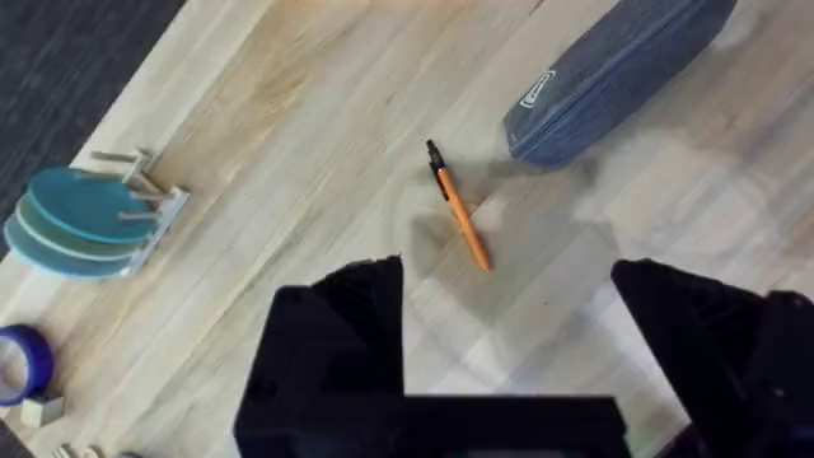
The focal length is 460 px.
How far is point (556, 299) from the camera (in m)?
0.461
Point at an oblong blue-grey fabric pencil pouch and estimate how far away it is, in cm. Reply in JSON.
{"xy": [651, 33], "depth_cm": 35.1}
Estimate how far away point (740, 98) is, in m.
0.424
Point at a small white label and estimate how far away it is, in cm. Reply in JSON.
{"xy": [529, 99], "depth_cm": 41.9}
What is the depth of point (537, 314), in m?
0.465
